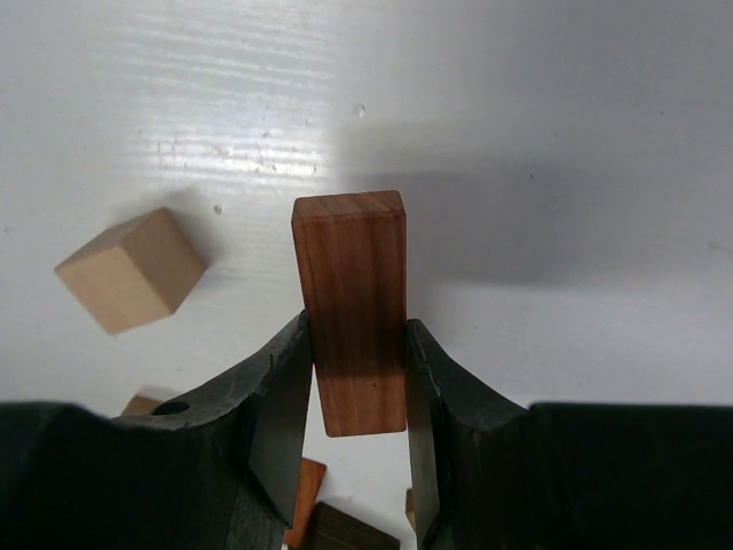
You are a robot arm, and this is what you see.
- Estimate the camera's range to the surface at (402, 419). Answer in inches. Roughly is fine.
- 6 inches
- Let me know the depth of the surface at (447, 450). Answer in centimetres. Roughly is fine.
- 6 centimetres
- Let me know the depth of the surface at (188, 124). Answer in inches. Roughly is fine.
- 6 inches
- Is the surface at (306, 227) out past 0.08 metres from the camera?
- yes
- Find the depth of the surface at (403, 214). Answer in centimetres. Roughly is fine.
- 12 centimetres
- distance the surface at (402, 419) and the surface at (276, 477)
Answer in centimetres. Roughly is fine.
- 7 centimetres
